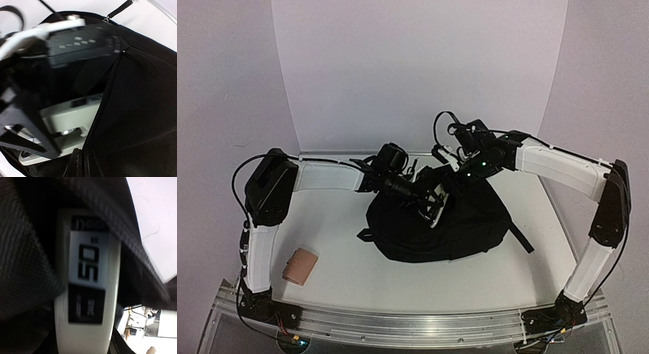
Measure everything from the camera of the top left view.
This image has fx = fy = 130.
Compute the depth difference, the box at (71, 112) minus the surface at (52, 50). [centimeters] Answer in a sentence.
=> Along the viewing axis, the box at (71, 112) lies beyond the surface at (52, 50) by 3.2 cm.
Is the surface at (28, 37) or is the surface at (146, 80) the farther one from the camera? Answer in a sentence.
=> Between the surface at (28, 37) and the surface at (146, 80), the greater distance from the camera belongs to the surface at (146, 80).
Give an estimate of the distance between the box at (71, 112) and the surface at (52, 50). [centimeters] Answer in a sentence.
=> distance from the box at (71, 112) to the surface at (52, 50) is roughly 5.8 cm
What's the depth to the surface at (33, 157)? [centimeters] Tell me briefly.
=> The depth of the surface at (33, 157) is 13.5 cm.
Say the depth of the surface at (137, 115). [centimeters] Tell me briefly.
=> The depth of the surface at (137, 115) is 14.0 cm.
